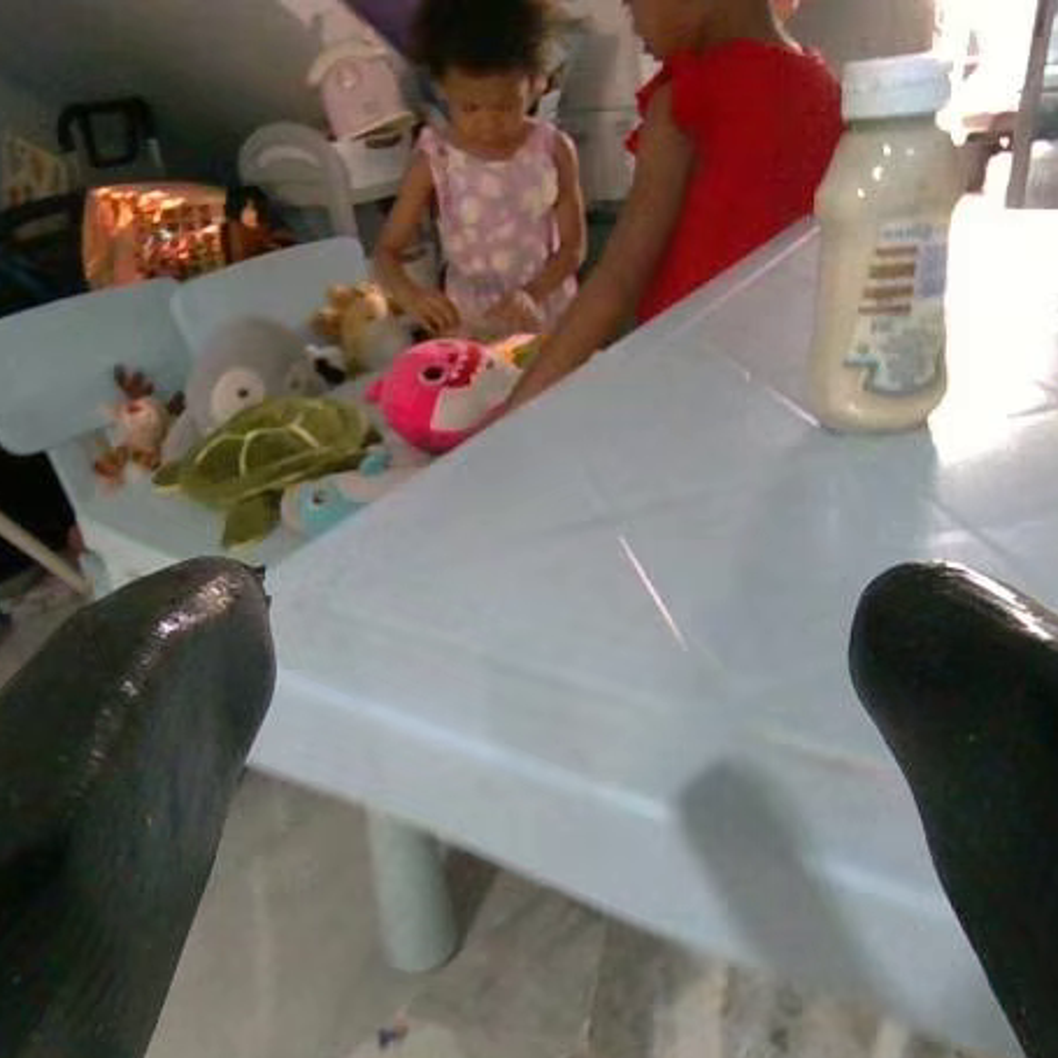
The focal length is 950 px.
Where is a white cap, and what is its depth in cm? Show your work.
Location: (910, 82)
Edges: (843, 90), (950, 82)
Apparent size = √((950 - 843)² + (90 - 82)²) = 107 px
Real size ≈ 3.6 cm
Depth = focal length · real size / apparent size = 950 · 3.6 / 107 = 32.0 cm
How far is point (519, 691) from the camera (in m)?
0.25
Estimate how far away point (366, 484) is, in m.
0.88
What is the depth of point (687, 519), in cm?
32.8
